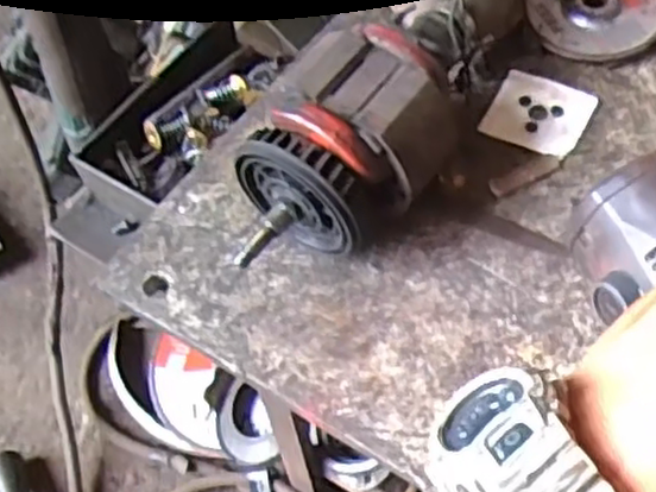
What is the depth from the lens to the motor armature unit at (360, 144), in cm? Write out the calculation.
Edges: (233, 263), (437, 60)
True size across the line of sight ~ 15.2 cm
Apparent size = sqrt((437 - 233)**2 + (263 - 60)**2) = 288 px
Focal length ~ 870 px
Depth = focal length * true size / apparent size = 870 * 15.2 / 288 = 45.9 cm
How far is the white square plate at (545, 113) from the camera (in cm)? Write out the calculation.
Edges: (493, 99), (584, 131)
True size across the line of sight ~ 6.0 cm
Apparent size = sqrt((584 - 493)**2 + (131 - 99)**2) = 96 px
Depth = focal length * true size / apparent size = 870 * 6.0 / 96 = 54.4 cm
